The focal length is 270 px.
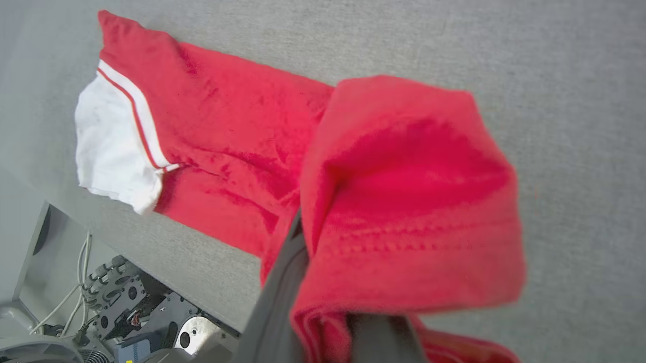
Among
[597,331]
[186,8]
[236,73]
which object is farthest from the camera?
[186,8]

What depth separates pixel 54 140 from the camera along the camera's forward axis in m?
0.328

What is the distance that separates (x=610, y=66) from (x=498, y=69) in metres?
0.059

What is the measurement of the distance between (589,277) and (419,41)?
0.171 m

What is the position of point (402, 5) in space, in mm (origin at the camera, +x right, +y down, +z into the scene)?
(56, -125, 186)

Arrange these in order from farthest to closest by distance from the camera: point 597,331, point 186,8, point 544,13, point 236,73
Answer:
point 186,8
point 236,73
point 544,13
point 597,331

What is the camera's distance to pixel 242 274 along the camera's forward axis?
0.213m

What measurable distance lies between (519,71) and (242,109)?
7.59 inches

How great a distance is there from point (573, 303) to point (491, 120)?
0.111 meters

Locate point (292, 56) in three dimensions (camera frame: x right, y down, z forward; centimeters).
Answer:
(-2.4, -9.8, 20.9)

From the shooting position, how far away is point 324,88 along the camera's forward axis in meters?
0.194

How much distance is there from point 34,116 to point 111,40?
23.1cm

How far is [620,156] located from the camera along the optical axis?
135 millimetres

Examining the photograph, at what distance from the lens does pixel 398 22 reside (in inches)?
7.29

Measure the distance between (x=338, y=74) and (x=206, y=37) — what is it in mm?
142

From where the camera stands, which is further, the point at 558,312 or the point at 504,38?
the point at 504,38

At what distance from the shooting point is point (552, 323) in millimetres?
138

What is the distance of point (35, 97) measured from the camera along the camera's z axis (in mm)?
360

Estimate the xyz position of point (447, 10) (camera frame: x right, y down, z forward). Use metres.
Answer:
(0.084, -0.116, 0.176)

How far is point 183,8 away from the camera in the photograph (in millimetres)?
266

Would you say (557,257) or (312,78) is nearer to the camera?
(557,257)

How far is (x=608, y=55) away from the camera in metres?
0.143

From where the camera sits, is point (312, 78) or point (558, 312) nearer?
point (558, 312)
